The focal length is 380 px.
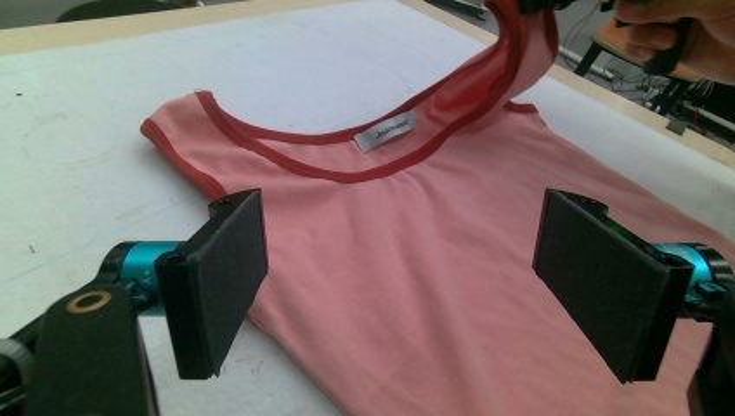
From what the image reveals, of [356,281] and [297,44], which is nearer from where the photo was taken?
[356,281]

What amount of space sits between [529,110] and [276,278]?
0.951ft

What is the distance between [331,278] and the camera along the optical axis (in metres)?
0.204

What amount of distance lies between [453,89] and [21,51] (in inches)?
13.47

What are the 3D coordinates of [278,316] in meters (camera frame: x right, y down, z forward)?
(-0.044, 0.053, 0.183)

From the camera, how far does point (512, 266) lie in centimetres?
23.6

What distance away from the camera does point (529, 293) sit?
224 millimetres

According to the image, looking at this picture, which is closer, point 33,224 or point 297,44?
point 33,224

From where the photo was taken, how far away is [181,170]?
9.02 inches

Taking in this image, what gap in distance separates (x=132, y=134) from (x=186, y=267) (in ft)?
0.748

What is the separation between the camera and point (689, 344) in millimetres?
222

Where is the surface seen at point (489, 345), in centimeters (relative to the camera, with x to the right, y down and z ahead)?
(6.3, 7.2, 19.5)

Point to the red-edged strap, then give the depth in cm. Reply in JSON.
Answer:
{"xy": [510, 59], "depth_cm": 26.3}

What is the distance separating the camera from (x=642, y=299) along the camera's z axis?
0.071 metres

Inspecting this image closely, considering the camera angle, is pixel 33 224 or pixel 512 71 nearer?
pixel 33 224

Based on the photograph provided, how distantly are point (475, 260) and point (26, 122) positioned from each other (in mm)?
297

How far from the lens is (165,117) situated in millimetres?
236

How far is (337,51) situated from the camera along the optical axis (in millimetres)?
399
